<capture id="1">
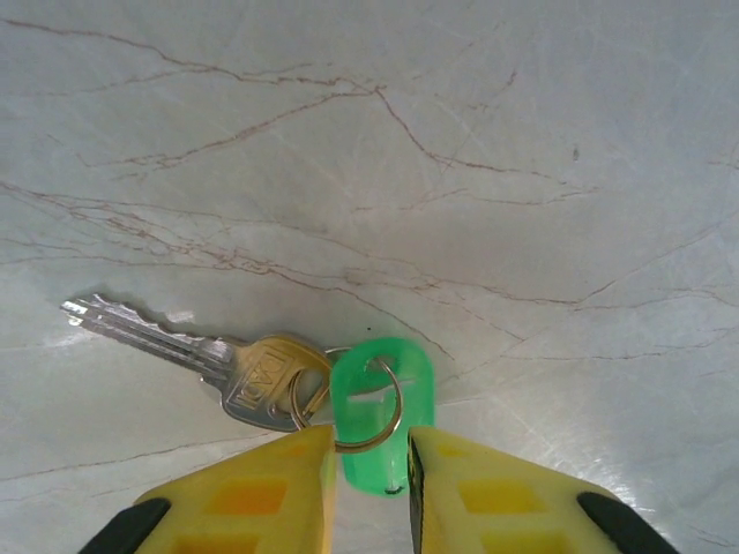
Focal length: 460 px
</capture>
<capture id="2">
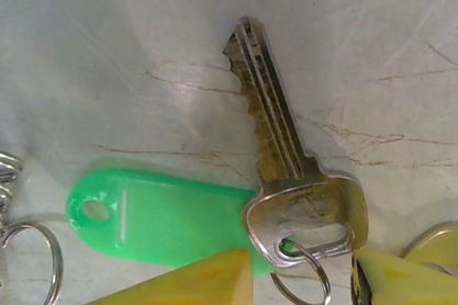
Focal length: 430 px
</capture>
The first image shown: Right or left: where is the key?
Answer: left
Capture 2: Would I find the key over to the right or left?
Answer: right
